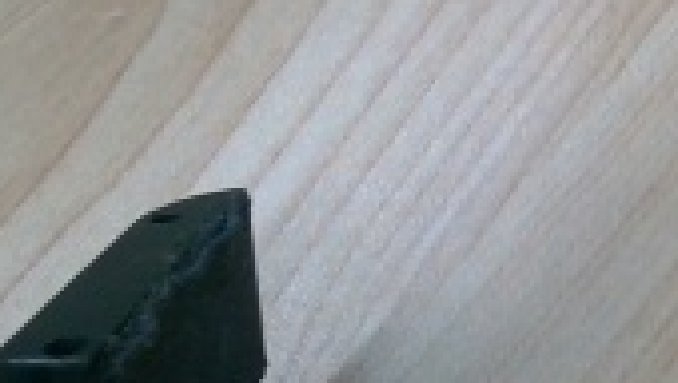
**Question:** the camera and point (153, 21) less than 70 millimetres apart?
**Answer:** No

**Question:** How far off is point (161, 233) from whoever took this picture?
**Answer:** 90 millimetres

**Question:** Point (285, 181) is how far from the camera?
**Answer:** 131 millimetres

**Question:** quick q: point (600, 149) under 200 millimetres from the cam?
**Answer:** Yes

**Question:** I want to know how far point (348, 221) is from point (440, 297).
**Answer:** 18 millimetres

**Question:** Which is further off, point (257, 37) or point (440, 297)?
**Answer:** Point (257, 37)

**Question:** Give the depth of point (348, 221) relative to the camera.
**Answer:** 126 millimetres

